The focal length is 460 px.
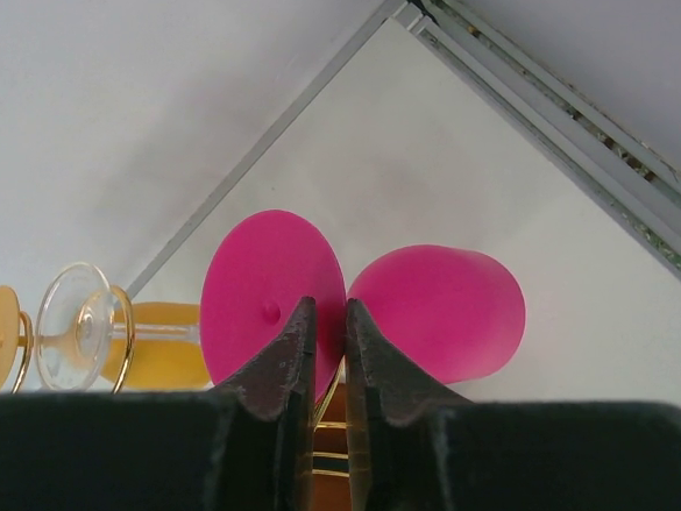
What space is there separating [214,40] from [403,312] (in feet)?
1.27

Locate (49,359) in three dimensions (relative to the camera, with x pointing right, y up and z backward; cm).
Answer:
(-15.4, -5.5, -23.7)

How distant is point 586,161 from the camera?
38.7 centimetres

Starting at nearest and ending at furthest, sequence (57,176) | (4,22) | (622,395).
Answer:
(622,395) < (4,22) < (57,176)

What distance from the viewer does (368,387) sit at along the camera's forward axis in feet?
0.26

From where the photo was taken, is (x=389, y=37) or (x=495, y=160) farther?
(x=389, y=37)

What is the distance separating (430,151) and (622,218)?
0.18 meters

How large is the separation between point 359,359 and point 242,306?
3.32 inches

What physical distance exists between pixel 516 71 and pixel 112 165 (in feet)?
1.47

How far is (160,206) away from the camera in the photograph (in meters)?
0.60

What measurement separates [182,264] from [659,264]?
0.53 m

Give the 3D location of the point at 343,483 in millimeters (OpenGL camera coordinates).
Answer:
(3, -211, -419)

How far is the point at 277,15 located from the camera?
0.48m

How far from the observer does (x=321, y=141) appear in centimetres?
52.8

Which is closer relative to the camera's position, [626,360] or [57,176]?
[626,360]

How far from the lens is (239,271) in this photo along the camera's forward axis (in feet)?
0.56

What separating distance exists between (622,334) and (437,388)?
329 millimetres

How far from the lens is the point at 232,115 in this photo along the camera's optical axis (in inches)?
21.60

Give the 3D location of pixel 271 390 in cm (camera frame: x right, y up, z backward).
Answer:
(-1.2, -2.3, -7.7)

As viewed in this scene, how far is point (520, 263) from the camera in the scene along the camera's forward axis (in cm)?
38.9

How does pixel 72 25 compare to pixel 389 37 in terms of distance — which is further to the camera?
pixel 389 37

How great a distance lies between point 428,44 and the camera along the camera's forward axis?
1.583 ft

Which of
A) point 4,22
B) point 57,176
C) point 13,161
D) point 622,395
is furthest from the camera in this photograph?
point 57,176
